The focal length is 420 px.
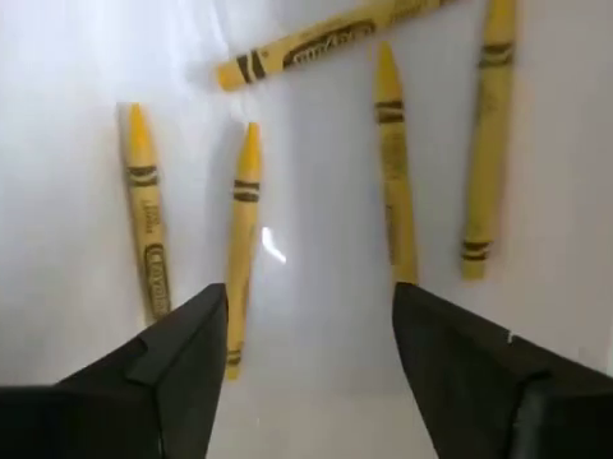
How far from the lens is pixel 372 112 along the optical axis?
133mm

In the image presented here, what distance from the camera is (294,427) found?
0.163 m

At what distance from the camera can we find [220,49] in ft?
0.413

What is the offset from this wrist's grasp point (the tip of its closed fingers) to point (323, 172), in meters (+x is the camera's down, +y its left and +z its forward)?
(-0.037, -0.003, 0.028)

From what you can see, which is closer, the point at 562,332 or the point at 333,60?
the point at 333,60

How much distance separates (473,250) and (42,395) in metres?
0.132

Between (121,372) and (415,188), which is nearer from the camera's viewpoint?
(121,372)

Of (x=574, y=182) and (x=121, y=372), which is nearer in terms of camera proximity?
(x=121, y=372)

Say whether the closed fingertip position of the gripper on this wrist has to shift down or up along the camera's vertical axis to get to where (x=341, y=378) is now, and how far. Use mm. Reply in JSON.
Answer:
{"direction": "down", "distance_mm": 38}

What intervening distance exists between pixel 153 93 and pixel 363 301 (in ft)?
0.326

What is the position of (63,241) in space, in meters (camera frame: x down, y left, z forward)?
(0.004, 0.087, 0.142)

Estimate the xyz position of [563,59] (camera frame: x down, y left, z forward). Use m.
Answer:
(-0.051, -0.077, 0.129)

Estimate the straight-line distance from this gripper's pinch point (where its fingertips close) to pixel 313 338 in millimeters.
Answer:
48

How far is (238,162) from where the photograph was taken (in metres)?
0.134

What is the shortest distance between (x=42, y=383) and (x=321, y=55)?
0.161 meters

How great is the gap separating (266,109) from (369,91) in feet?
0.108

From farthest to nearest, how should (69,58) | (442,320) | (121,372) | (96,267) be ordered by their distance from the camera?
(96,267), (69,58), (442,320), (121,372)

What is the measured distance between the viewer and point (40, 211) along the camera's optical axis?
13.9cm

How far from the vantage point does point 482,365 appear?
70mm

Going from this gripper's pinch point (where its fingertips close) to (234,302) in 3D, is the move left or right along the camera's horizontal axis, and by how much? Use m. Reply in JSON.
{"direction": "left", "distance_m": 0.028}

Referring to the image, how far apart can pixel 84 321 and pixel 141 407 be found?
119 millimetres

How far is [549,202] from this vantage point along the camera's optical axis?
14.4cm

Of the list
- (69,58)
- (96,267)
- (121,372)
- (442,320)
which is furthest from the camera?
(96,267)

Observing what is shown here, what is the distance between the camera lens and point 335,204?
14.1 cm

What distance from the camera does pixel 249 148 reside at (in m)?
0.132

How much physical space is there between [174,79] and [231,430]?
0.433 feet

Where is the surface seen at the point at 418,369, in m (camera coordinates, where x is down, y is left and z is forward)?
(0.031, -0.024, 0.092)
